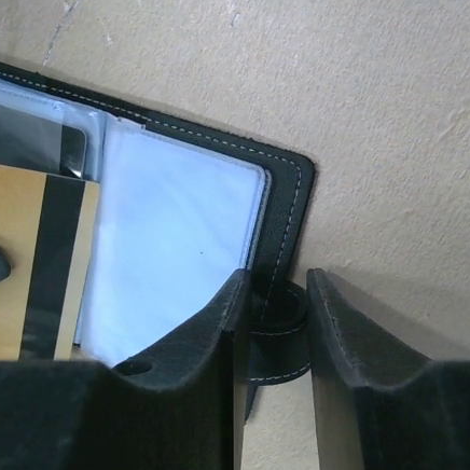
### To get farther from the orange-gold card at x=25, y=210, which way should the gripper slide sideways in the camera's view, right or left?
Options: right | left
right

### Suppose the orange-gold card at x=25, y=210 was the goal and the gripper had been traveling to the right as the camera sees it. Has it overshot or stopped short?
Options: overshot | stopped short
overshot

